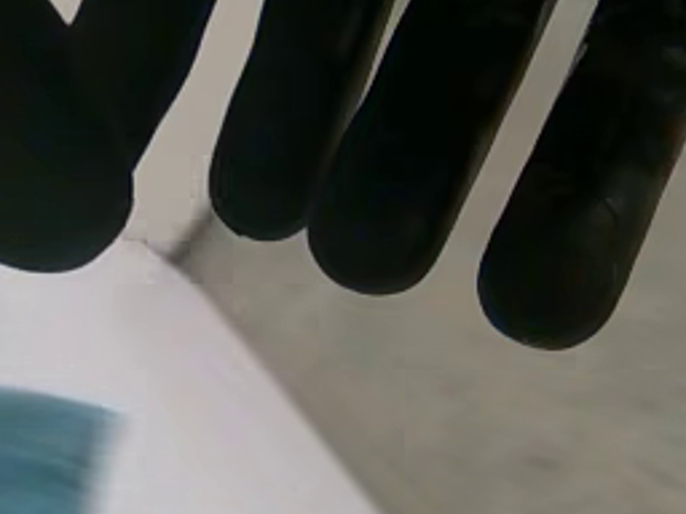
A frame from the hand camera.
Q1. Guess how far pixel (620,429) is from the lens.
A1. Around 62.2 cm

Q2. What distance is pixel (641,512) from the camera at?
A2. Around 59.9 cm

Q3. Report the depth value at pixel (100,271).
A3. Around 72.7 cm

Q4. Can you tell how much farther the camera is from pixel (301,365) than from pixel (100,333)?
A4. Around 12.9 cm

